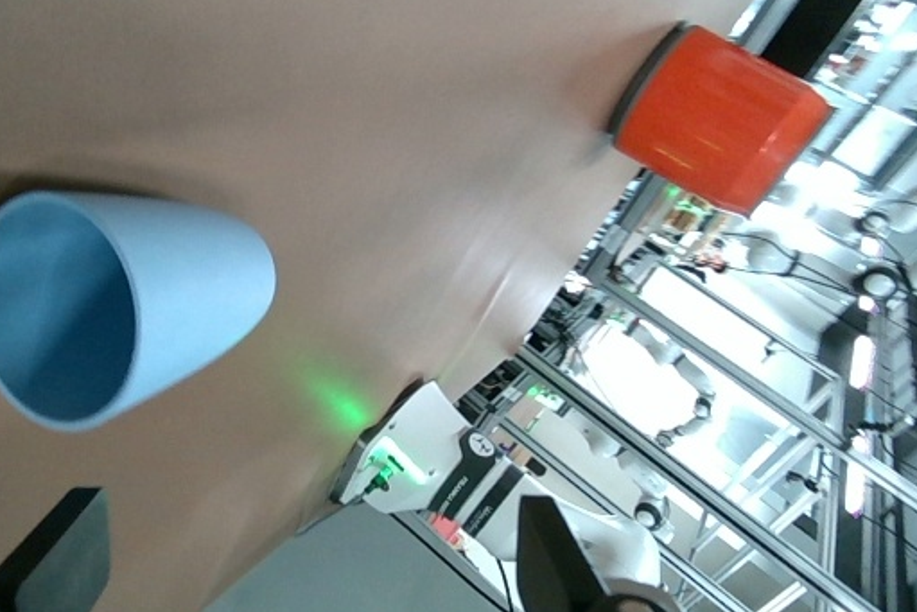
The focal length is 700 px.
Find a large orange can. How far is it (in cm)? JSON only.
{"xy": [716, 119], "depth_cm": 81.3}
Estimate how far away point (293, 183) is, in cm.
37.9
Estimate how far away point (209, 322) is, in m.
0.256
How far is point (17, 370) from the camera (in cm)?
23.7
